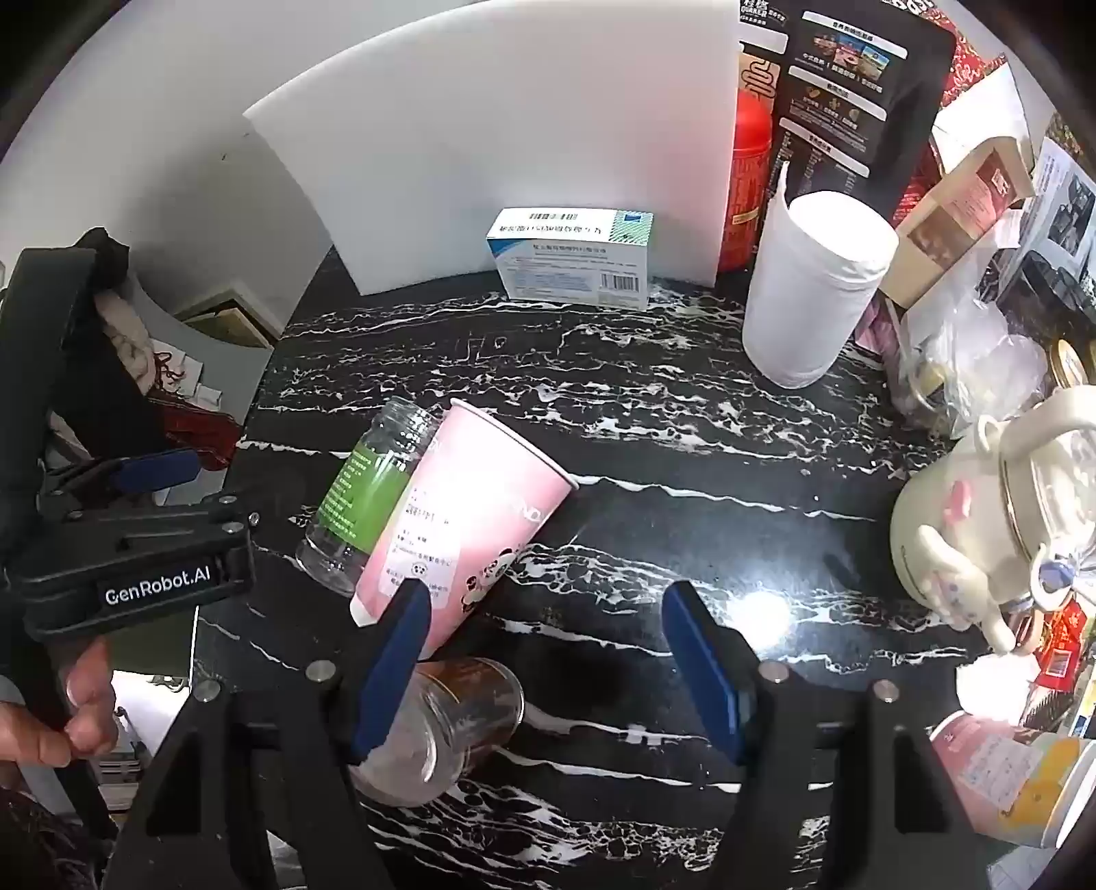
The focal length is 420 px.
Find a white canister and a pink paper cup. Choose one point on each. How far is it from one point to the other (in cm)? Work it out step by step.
White canister: pixel (809, 294), depth ~ 19.4 cm
Pink paper cup: pixel (466, 519), depth ~ 21.0 cm
Difference across the image ~ 23.2 cm
Depth difference = 21.0 - 19.4 = 1.6 cm
Total distance = sqrt(difference across the image**2 + depth difference**2) = sqrt(23.2**2 + 1.6**2) = 23.3 cm
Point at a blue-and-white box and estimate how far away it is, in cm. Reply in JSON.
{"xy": [575, 252], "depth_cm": 28.1}
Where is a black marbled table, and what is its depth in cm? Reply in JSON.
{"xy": [685, 438], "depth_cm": 28.0}
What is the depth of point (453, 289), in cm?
37.4
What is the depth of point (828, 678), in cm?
20.3
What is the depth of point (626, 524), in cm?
26.8
